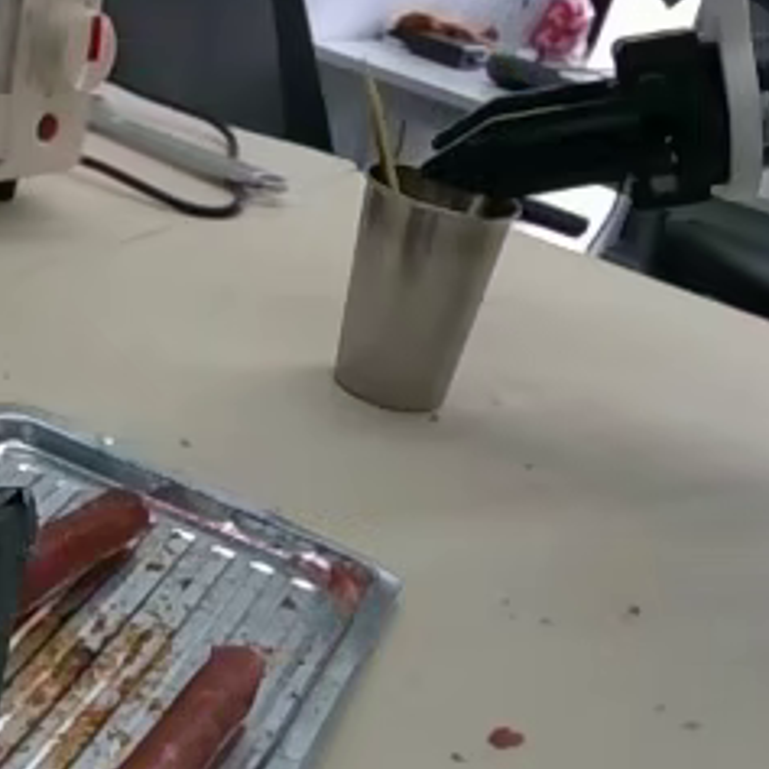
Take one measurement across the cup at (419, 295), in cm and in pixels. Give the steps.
Physical size ≈ 5.1 cm
Endpoints: (353, 273), (476, 314)
Size in pixels = sqrt((476 - 353)^2 + (314 - 273)^2) = 130 px
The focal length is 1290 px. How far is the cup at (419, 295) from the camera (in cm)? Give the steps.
Distance from the camera = focal length * physical size / size in pixels = 1290 * 5.1 / 130 = 50.6 cm
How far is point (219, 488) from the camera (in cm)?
41.7
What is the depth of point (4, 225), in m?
0.606
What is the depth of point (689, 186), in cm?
46.4
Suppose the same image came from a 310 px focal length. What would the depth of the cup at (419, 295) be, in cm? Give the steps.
Distance from the camera = focal length * physical size / size in pixels = 310 * 5.1 / 130 = 12.2 cm
